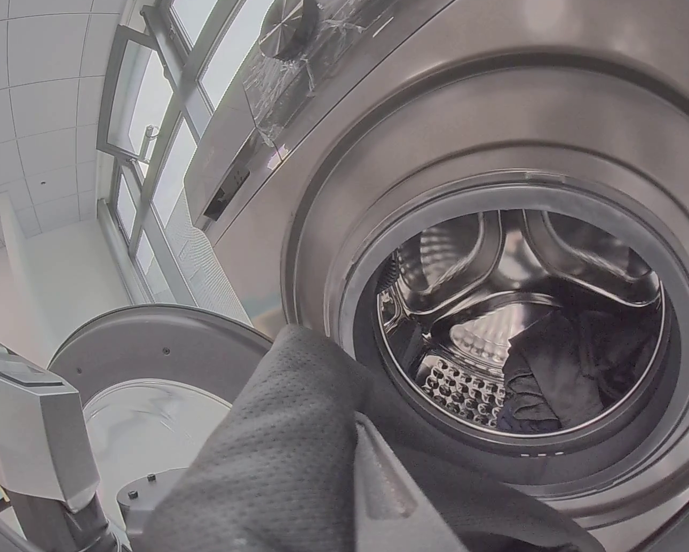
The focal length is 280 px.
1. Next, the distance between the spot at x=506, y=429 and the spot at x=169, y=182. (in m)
About 2.341 m.
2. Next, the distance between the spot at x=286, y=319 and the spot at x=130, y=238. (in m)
About 3.384 m.
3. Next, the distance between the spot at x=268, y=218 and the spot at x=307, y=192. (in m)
About 0.061 m.
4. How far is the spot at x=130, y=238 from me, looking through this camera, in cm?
About 265.7 cm.
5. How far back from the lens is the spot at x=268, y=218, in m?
About 0.269 m.
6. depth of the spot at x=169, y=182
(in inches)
About 71.3 in.
